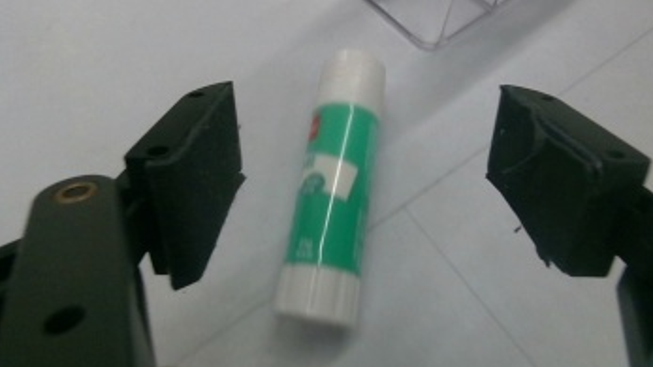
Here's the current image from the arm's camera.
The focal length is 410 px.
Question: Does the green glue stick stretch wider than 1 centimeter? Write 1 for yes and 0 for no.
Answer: 1

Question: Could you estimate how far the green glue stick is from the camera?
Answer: approx. 11.6 centimeters

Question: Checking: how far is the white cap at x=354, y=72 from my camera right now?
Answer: approx. 14.8 centimeters

